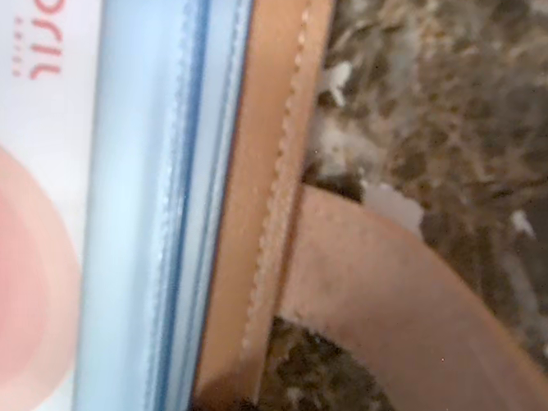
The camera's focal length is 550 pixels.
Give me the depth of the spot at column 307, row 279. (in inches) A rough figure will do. 4 in, roughly.
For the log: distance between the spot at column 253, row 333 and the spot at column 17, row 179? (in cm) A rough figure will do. Around 4 cm.
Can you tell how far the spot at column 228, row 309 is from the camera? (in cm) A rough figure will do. The spot at column 228, row 309 sits about 9 cm away.
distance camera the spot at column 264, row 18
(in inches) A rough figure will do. About 3 in from the camera.
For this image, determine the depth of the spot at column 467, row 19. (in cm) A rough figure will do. 8 cm or so.
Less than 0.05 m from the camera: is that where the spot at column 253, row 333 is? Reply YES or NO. NO
